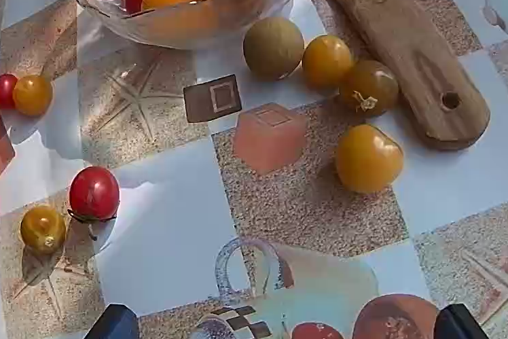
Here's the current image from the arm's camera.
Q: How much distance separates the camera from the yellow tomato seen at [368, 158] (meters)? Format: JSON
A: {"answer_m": 0.142}
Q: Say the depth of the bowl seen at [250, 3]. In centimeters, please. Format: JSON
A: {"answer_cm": 14.6}
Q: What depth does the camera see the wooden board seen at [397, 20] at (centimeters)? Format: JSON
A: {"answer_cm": 16.7}
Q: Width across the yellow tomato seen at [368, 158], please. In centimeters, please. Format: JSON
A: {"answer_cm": 2.5}
